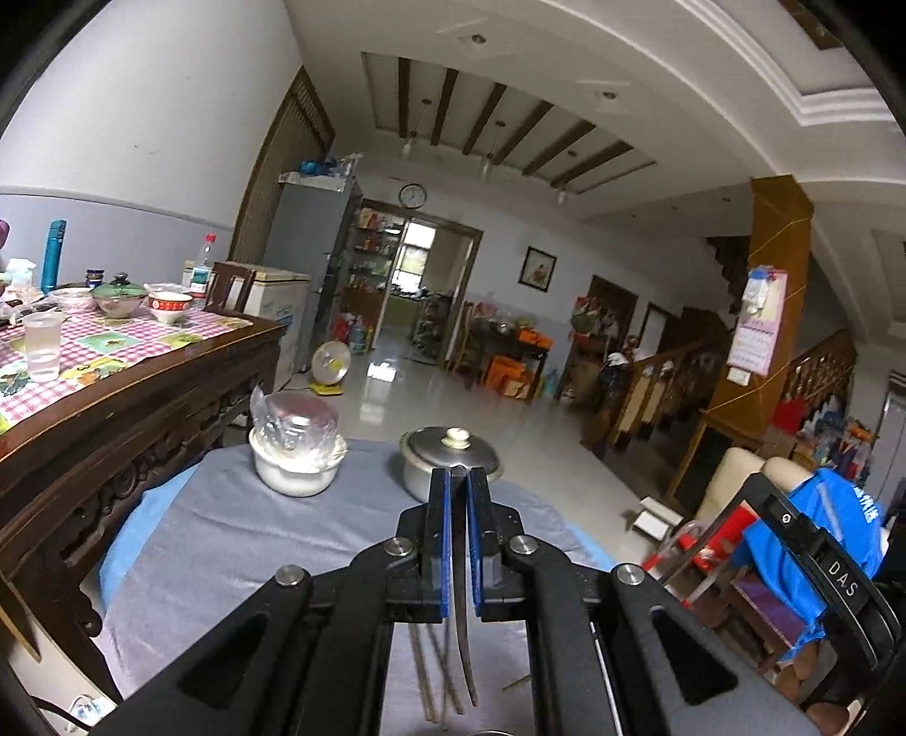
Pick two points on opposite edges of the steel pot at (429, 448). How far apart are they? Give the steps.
Physical span ≈ 18.7 cm
Edge pixels: (403, 471), (488, 444)
Apparent span = √((488 − 403)² + (471 − 444)²) = 89 px
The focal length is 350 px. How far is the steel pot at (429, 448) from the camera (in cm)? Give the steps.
Distance from the camera = focal length × physical span / apparent span = 350 × 18.7 / 89 = 73.5 cm
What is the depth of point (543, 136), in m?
2.605
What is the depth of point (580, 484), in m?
2.447
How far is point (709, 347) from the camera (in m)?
3.112
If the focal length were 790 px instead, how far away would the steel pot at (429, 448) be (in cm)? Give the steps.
Distance from the camera = focal length × physical span / apparent span = 790 × 18.7 / 89 = 166.0 cm
